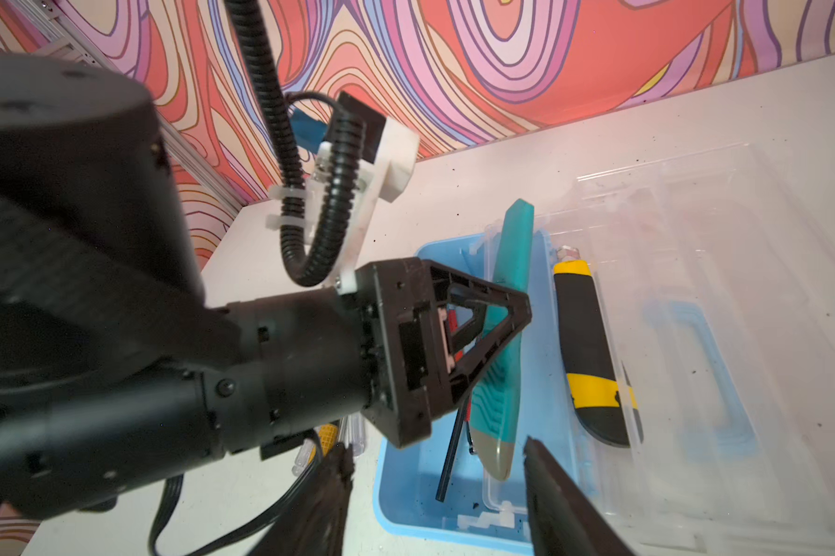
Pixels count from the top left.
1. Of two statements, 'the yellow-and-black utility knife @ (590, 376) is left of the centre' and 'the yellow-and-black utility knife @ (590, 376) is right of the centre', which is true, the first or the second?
the second
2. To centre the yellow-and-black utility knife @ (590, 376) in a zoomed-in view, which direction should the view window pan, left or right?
right
